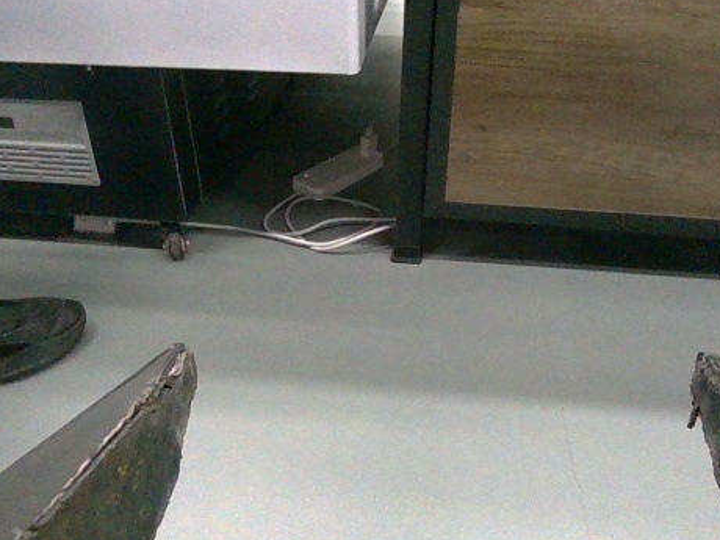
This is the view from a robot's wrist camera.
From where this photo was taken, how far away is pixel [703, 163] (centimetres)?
91.8 centimetres or so.

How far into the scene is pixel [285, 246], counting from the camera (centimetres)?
109.6 centimetres from the camera.

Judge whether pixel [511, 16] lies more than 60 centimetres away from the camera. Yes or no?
yes

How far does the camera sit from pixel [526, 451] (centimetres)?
Roughly 75.5 centimetres.

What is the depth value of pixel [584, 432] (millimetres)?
Roughly 772 millimetres from the viewpoint.

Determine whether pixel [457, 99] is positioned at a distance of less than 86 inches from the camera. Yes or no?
yes

